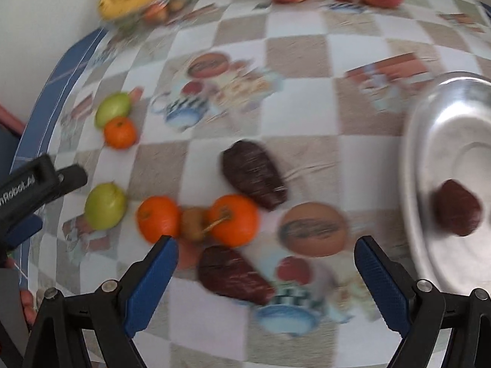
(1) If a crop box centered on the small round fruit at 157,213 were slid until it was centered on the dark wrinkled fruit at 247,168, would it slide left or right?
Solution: Right.
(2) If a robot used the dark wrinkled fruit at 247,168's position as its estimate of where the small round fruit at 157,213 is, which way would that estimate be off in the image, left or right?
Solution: Right.
